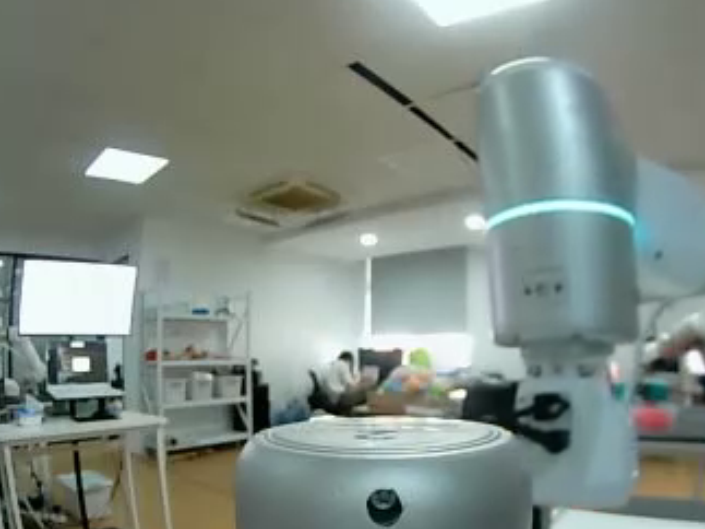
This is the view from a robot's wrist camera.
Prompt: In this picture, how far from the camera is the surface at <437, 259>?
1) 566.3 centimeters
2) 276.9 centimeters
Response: 1

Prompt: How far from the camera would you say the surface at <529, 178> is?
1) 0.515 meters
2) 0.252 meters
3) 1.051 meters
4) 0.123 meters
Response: 2

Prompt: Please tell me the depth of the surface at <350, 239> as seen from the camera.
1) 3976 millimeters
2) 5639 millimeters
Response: 2

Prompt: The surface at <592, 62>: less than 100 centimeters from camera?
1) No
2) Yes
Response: 1

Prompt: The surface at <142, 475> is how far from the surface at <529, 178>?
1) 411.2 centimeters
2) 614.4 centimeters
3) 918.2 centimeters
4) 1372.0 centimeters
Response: 1

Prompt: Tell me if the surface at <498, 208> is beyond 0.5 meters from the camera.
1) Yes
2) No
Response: 2

